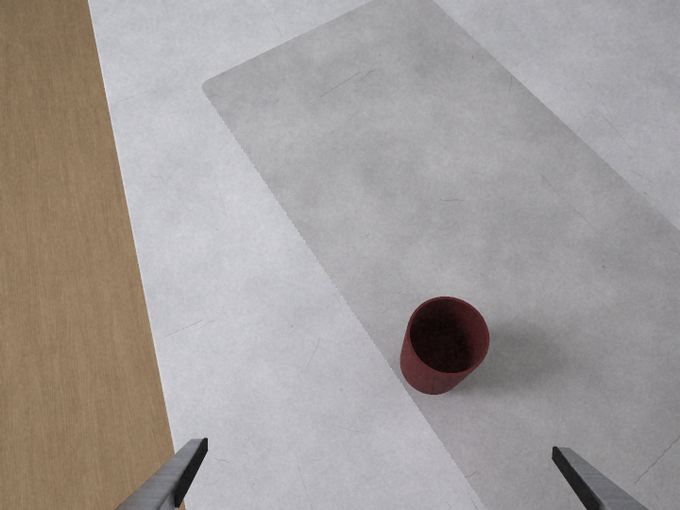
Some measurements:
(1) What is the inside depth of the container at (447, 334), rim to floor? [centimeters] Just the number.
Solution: 6
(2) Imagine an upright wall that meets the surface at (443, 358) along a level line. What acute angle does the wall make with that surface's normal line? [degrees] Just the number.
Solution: 0
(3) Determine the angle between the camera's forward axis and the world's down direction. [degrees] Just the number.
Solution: 25
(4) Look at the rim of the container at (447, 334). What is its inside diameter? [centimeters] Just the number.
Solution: 4
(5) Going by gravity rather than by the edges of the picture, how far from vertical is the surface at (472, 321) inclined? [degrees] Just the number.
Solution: 0
